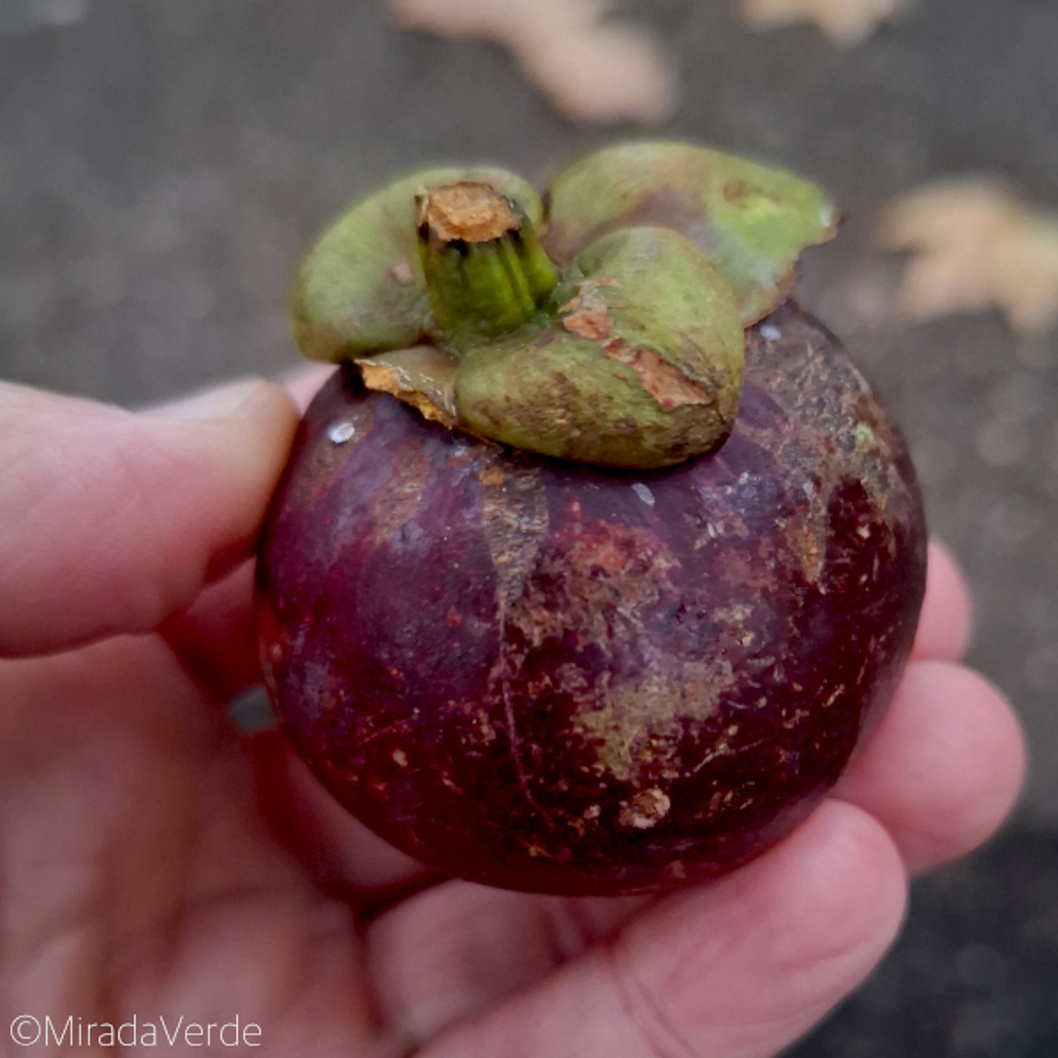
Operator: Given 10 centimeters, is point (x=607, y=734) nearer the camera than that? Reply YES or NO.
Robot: NO
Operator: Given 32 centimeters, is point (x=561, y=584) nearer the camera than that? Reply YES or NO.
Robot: YES
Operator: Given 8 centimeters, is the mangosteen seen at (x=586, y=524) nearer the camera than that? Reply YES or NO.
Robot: NO
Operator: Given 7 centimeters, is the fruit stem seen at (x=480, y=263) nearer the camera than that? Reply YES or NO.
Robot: NO
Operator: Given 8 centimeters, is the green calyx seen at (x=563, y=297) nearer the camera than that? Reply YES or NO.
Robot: NO
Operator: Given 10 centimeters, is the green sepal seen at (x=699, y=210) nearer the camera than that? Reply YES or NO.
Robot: NO
